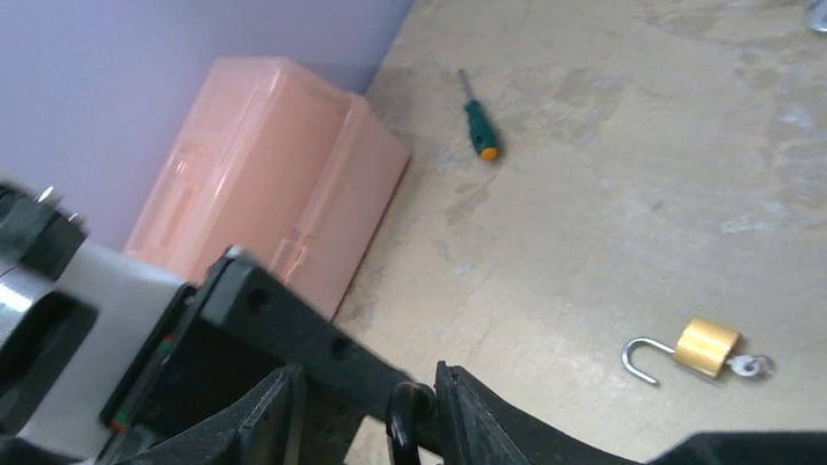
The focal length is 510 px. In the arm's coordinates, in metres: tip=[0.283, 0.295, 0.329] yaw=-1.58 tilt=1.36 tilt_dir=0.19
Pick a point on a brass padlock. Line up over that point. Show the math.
Brass padlock: pixel (707, 340)
Going straight down, the gripper lands at: (670, 452)
Offset right in the picture ~ 0.044 m
Offset up in the picture ~ 0.069 m
Picture right, in the arm's axes = (cos(yaw), sin(yaw)) = (cos(-1.58), sin(-1.58)) = (-0.009, -1.000)
Picture up, in the arm's axes = (-sin(yaw), cos(yaw)) = (1.000, -0.009)
Move = offset right * picture right + offset up * picture up = 0.044 * (-0.009, -1.000) + 0.069 * (1.000, -0.009) = (0.069, -0.045) m
Goal = tip + move = (0.283, 0.295) + (0.069, -0.045) = (0.352, 0.250) m
Distance to move = sqrt(0.069**2 + (-0.045)**2) = 0.082 m
Lined up before the move (within 0.02 m)? 0.082 >= 0.02, so no
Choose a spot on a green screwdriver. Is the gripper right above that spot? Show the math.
Green screwdriver: pixel (482, 131)
Going straight down, the gripper lands at: (670, 452)
Offset right in the picture ~ -0.097 m
Offset up in the picture ~ 0.333 m
Picture right, in the arm's axes = (cos(yaw), sin(yaw)) = (cos(-1.58), sin(-1.58)) = (-0.009, -1.000)
Picture up, in the arm's axes = (-sin(yaw), cos(yaw)) = (1.000, -0.009)
Move = offset right * picture right + offset up * picture up = -0.097 * (-0.009, -1.000) + 0.333 * (1.000, -0.009) = (0.334, 0.094) m
Goal = tip + move = (0.283, 0.295) + (0.334, 0.094) = (0.617, 0.389) m
Distance to move = sqrt(0.334**2 + 0.094**2) = 0.347 m
Lined up (within 0.02 m)? 0.347 >= 0.02, so no
